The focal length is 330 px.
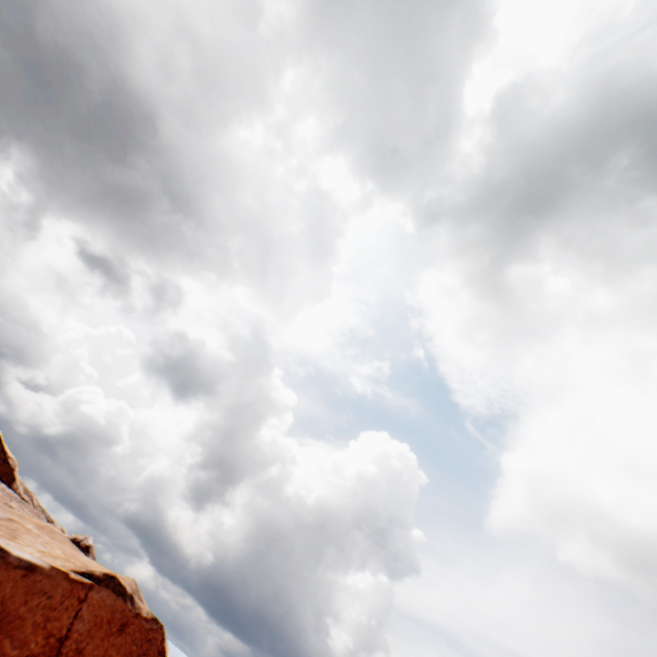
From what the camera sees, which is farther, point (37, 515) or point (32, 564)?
point (37, 515)

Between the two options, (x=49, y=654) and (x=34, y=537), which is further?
(x=34, y=537)

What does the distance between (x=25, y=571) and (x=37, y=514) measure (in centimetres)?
3164

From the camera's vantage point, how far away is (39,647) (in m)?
9.80

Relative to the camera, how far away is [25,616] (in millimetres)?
9445

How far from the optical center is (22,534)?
11812mm

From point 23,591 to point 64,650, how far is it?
292cm

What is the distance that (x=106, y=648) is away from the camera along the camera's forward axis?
11.6 meters

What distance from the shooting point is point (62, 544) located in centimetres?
1406

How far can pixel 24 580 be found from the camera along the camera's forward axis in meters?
9.32

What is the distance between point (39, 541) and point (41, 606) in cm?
333

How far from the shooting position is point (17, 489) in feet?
148

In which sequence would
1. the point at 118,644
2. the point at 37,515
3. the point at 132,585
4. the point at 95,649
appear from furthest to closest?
the point at 37,515 → the point at 132,585 → the point at 118,644 → the point at 95,649

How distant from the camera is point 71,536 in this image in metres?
25.8

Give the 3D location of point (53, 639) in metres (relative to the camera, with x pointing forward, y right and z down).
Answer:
(10.12, -8.46, 9.56)

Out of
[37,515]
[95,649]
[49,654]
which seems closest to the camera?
[49,654]

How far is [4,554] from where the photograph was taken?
9.02 meters

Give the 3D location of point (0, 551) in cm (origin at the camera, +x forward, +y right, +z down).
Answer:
(899, -898, 611)

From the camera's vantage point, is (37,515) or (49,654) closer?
(49,654)

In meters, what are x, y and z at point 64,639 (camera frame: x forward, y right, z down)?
(10.36, -8.34, 9.79)

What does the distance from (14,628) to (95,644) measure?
10.4ft

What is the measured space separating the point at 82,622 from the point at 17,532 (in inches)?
156

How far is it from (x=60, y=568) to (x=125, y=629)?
14.1 ft
